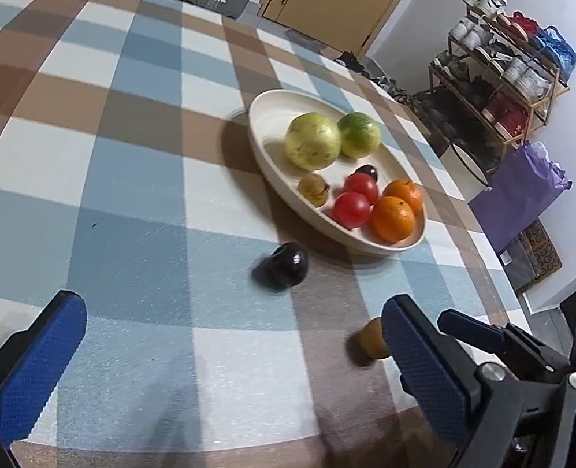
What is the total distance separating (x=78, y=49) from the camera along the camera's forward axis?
25.5 cm

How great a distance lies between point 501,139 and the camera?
1378 millimetres

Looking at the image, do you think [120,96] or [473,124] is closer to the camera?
[120,96]

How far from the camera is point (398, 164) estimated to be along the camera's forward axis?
38.2 cm

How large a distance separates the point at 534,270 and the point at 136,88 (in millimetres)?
1656

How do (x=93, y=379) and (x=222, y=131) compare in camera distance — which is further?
(x=222, y=131)

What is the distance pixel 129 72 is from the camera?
0.273m

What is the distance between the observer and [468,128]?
1.639 m

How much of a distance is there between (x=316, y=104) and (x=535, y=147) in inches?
55.39

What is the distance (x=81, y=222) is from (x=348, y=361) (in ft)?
0.594

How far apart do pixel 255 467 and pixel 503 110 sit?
1.724m

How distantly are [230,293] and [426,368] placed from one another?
13.3 cm

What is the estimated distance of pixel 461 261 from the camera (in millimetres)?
391

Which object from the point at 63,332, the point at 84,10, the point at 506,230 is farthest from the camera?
the point at 506,230

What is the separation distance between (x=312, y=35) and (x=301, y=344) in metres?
2.671

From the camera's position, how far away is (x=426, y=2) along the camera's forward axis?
6.914 feet

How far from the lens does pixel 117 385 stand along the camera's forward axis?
13.6cm

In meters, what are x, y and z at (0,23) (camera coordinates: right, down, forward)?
(-0.276, -0.202, 0.216)

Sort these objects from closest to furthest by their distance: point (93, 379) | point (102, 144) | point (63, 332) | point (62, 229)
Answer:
1. point (63, 332)
2. point (93, 379)
3. point (62, 229)
4. point (102, 144)

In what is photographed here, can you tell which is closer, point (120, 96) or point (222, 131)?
point (120, 96)

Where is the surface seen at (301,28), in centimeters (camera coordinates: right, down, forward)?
(14.7, -150.0, 231.2)

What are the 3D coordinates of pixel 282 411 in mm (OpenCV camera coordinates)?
(0, 95, 173)

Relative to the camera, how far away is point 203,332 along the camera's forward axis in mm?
177
